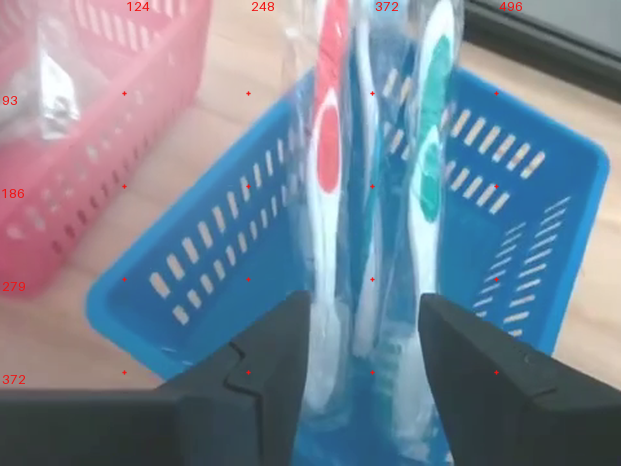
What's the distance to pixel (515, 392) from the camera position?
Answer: About 60 millimeters
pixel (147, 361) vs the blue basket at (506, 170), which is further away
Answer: The blue basket at (506, 170)
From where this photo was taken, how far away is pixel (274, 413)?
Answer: About 66 millimeters
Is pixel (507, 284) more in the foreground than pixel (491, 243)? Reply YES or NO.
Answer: YES
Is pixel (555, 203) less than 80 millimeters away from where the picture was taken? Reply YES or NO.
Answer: NO
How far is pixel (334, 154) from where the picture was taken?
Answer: About 141 millimeters
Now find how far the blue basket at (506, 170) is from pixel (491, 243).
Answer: About 34 millimeters
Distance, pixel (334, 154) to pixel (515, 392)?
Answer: About 97 millimeters
